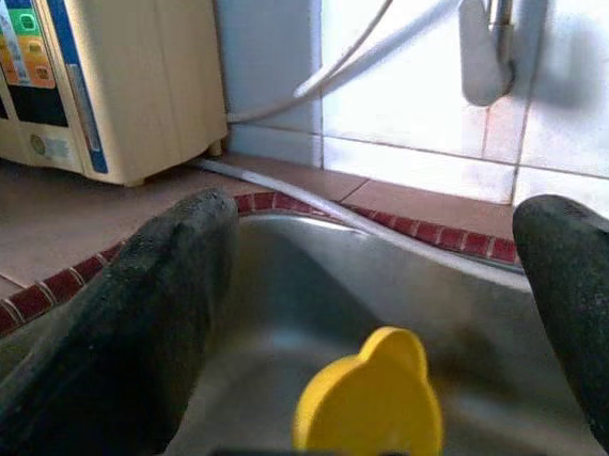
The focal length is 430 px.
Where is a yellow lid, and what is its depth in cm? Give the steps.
Pixel: (369, 404)
Edge pixels: (303, 390), (434, 390)
Span in pixels = 434 - 303 = 131 px
Real span: about 9.2 cm
Depth = focal length * real span / span in pixels = 430 * 9.2 / 131 = 30.2 cm
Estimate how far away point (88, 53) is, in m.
0.315
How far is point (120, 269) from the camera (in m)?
0.065
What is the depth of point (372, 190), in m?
0.399
